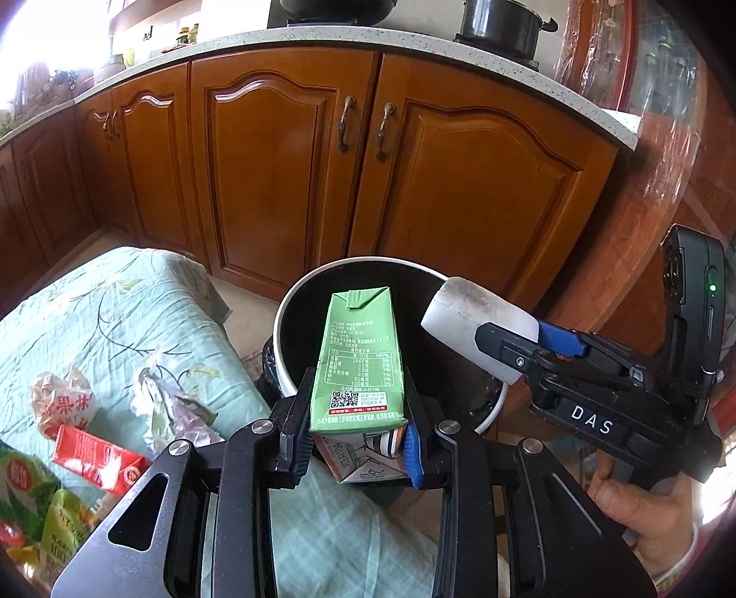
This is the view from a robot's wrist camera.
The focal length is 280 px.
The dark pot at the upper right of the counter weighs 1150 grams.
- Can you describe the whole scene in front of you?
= You are in a kitchen with brown wooden cabinets under a pale speckled counter that has cookware on it. Your jaws are around a green carton by a round bin, and a hand at the right holds another black gripper with a white object in its jaws. To the left, assorted wrappers and packets lie on a light blue patterned cloth.
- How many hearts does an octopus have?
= Three hearts
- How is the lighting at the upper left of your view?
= Very bright and washed out
- Depth of the green milk carton at (357, 364) from the viewer (inches)? Leave out the unit.
= 4.2
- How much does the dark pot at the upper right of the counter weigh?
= The dark pot weighs 1150 grams.
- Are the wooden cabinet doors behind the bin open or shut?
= The wooden cabinet doors behind the bin are shut.
